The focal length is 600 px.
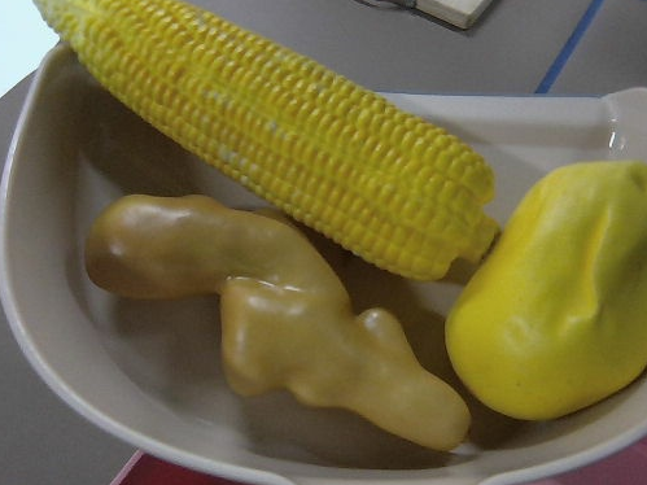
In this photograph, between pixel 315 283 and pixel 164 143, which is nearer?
pixel 315 283

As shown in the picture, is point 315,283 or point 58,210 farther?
point 58,210

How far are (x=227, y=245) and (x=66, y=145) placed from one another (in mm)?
67

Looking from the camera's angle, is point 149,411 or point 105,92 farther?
point 105,92

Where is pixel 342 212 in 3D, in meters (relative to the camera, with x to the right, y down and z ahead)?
(0.006, -0.009, 0.171)

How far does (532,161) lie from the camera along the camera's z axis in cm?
22.3

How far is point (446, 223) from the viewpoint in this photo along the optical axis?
16.7 cm

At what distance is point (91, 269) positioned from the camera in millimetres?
180

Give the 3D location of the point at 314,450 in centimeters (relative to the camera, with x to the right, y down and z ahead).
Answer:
(-0.3, 6.2, 17.9)

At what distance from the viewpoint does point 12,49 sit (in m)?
0.707

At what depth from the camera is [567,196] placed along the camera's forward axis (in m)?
0.169

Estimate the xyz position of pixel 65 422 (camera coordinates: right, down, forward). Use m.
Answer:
(-0.169, 0.118, 0.395)

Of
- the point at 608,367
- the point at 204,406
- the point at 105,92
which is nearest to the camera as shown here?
the point at 608,367

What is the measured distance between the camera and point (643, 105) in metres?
0.217

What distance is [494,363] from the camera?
163 mm

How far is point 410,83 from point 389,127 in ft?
1.298

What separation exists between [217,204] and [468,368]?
88mm

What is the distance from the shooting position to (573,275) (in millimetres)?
160

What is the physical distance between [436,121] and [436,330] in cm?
8.2

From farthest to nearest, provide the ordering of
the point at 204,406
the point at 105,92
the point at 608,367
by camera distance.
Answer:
the point at 105,92 → the point at 204,406 → the point at 608,367

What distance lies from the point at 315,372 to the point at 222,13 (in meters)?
0.512

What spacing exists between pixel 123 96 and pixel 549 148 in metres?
0.150

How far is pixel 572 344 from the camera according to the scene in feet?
0.509
